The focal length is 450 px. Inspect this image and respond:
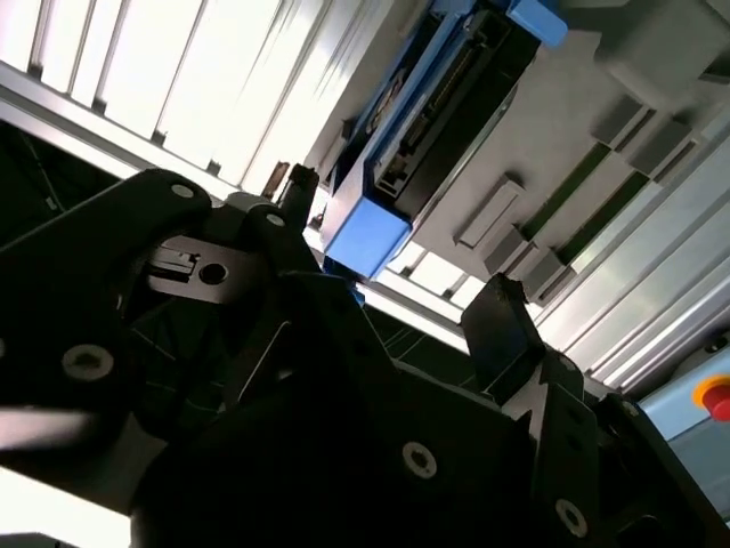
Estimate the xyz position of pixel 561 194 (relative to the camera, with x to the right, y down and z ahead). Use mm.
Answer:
(135, -52, 307)

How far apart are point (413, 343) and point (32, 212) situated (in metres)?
1.153

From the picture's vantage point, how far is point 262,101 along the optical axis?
0.941 feet

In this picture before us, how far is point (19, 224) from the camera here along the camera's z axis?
1218 millimetres

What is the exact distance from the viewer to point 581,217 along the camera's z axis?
12.37 inches

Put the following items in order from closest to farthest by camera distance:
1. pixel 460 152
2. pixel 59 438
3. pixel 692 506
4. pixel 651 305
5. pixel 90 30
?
pixel 59 438, pixel 692 506, pixel 460 152, pixel 90 30, pixel 651 305

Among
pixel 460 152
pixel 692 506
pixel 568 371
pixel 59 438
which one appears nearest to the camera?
pixel 59 438

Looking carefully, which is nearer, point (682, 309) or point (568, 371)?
point (568, 371)

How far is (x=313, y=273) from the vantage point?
9.4cm

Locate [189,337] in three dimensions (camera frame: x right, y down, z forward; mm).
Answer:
(-523, 198, 1359)

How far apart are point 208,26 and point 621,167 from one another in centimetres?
27.5

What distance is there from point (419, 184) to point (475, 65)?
40 millimetres

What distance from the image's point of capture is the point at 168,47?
0.271 m

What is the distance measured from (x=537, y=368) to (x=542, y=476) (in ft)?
0.147

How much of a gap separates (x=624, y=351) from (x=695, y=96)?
0.695 ft

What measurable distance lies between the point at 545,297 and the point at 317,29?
0.772 feet

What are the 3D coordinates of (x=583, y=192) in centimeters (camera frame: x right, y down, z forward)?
(14.9, -5.4, 30.4)

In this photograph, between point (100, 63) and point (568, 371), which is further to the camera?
point (100, 63)

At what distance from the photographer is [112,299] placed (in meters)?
0.069

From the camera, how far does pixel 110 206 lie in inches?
3.35

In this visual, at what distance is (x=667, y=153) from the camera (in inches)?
10.98

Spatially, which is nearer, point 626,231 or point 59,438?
point 59,438

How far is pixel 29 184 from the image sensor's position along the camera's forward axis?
45.84 inches
